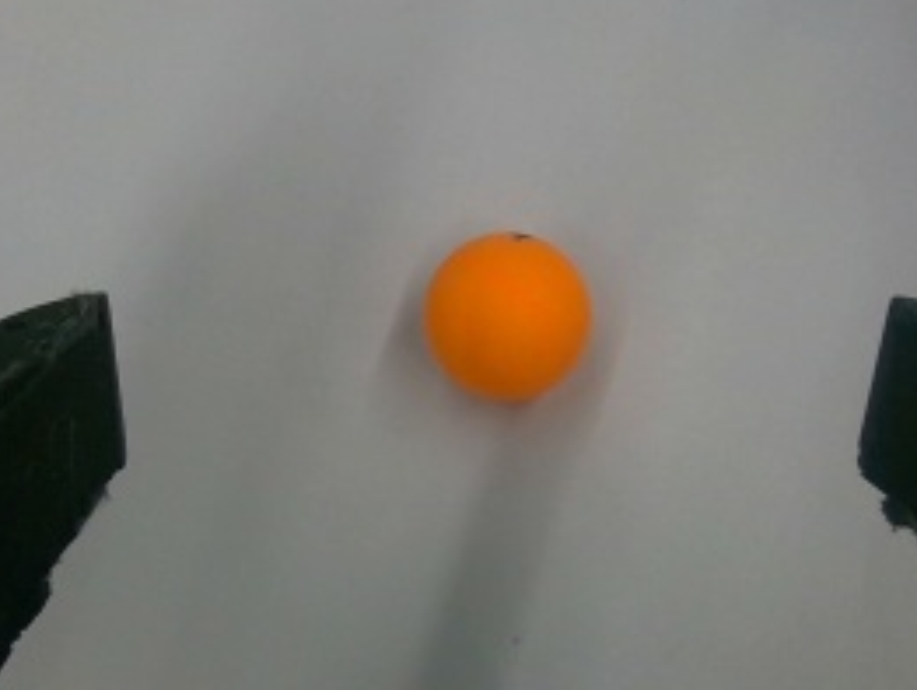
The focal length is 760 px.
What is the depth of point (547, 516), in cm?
19.3
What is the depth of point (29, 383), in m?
0.071
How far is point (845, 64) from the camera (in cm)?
22.2
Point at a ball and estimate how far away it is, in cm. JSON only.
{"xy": [509, 316], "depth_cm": 17.3}
